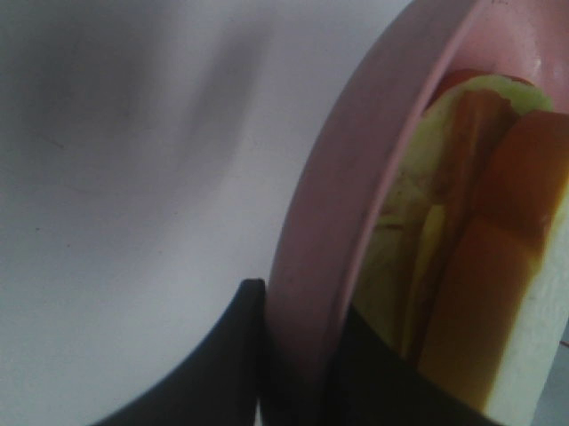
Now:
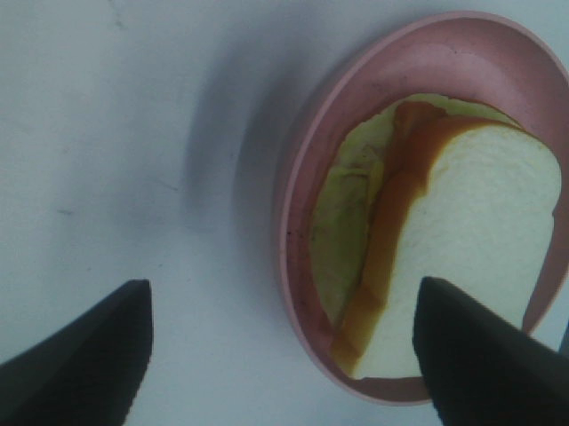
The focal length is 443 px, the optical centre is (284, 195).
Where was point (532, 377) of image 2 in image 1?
on the gripper
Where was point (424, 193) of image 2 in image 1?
moved
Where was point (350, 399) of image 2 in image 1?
hidden
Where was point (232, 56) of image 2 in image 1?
[134, 14]
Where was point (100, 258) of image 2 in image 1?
out of view
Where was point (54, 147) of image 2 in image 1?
out of view
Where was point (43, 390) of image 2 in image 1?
on the gripper
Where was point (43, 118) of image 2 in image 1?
out of view
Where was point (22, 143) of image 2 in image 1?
out of view
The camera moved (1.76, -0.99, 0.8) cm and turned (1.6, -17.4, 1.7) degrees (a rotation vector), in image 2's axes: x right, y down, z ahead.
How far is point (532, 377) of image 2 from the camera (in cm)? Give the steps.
Same point in image 1: it moves with the camera, so can't triangulate
Depth ≈ 7.3 cm
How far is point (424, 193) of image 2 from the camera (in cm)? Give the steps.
Same point in image 1: it moved, so can't triangulate
Depth ≈ 20.0 cm
